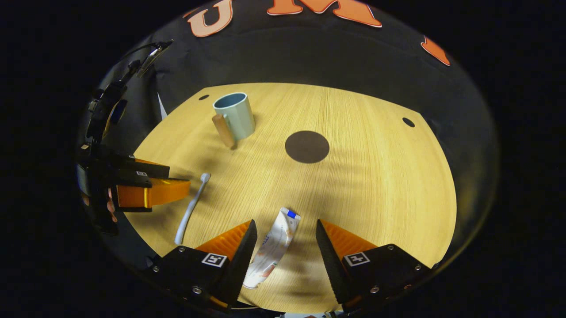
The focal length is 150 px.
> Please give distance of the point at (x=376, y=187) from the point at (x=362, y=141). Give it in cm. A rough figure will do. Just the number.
17
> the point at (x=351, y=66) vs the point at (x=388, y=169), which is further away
point at (x=351, y=66)
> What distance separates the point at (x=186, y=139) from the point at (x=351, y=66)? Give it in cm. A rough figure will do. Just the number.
79
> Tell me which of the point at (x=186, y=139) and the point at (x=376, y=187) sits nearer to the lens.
point at (x=376, y=187)
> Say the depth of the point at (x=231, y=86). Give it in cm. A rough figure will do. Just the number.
70
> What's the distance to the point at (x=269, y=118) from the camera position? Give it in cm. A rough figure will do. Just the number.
46
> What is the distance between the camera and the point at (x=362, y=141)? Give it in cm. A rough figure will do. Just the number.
39
